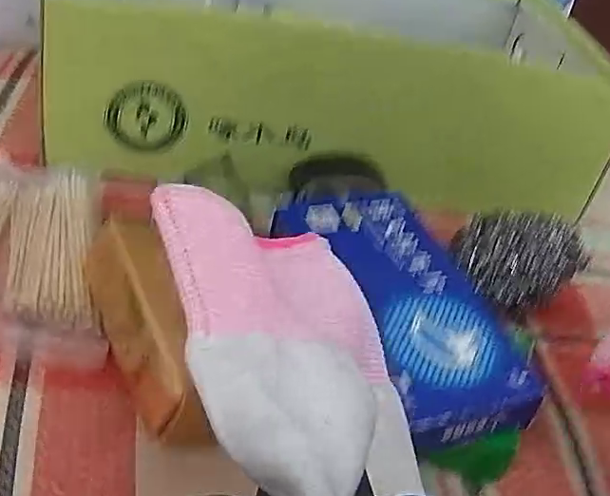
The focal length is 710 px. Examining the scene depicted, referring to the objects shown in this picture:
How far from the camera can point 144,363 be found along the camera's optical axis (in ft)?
0.71

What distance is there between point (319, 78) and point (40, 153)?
0.450 ft

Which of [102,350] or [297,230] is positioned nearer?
[102,350]

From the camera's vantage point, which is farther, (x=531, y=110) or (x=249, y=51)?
(x=531, y=110)

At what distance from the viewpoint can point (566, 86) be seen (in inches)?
12.15

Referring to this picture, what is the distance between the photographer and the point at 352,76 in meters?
0.30

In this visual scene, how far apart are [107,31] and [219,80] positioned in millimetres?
52

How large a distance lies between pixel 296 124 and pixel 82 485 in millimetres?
180

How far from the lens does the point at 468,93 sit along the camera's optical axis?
30.8cm

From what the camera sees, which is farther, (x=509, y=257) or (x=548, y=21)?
(x=548, y=21)

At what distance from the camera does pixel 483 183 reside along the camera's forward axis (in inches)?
13.56

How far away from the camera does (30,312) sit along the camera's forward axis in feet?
0.79

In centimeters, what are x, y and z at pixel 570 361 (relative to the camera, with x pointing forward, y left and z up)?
(29.1, -11.6, -4.9)

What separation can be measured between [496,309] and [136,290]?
16.0 cm

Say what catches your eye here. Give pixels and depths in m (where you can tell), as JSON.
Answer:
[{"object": "green box", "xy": [324, 103], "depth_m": 0.305}, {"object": "blue box", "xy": [409, 312], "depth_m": 0.236}, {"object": "glove", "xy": [276, 340]}, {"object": "steel scourer", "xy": [519, 250], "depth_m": 0.289}]

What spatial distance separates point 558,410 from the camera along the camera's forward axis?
26.6 centimetres

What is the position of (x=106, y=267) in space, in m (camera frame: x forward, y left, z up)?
(0.244, 0.070, -0.006)

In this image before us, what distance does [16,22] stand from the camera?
415mm
